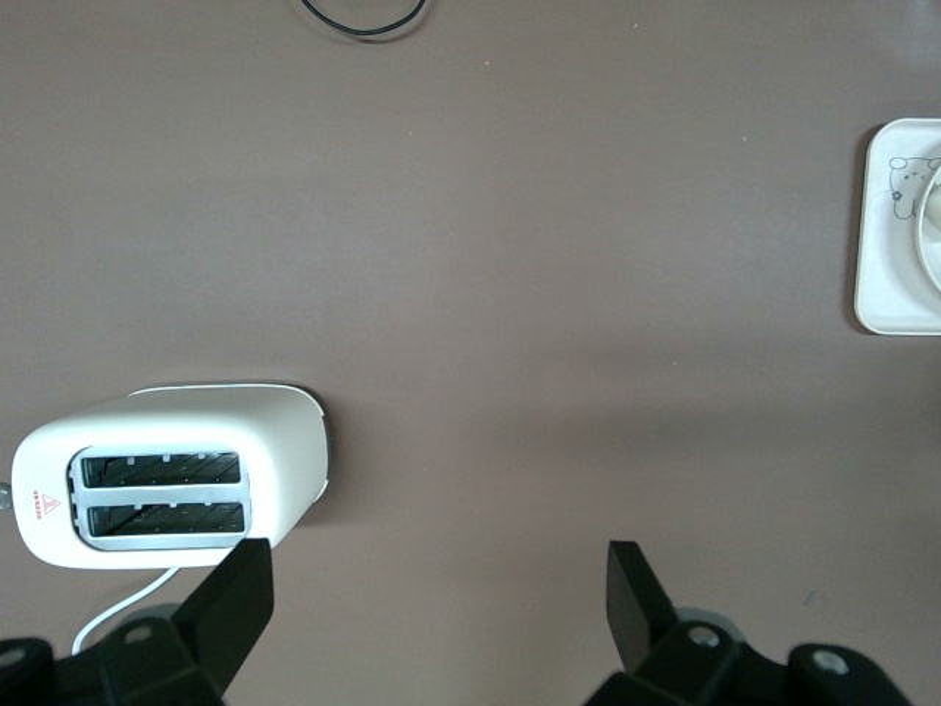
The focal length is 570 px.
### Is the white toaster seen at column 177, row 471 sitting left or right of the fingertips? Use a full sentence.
Relative to my fingers, the white toaster seen at column 177, row 471 is on my left.

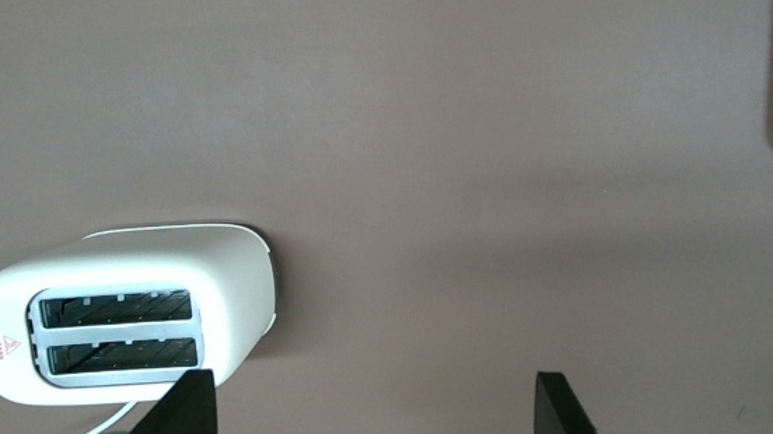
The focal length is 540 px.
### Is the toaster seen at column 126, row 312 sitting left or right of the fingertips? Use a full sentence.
Relative to my fingers, the toaster seen at column 126, row 312 is on my left.

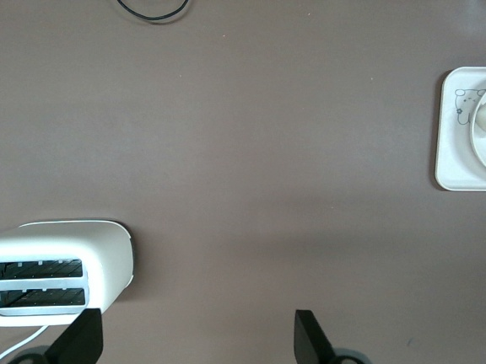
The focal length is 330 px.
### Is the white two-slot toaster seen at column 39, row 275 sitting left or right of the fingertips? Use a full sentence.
Relative to my fingers, the white two-slot toaster seen at column 39, row 275 is on my left.

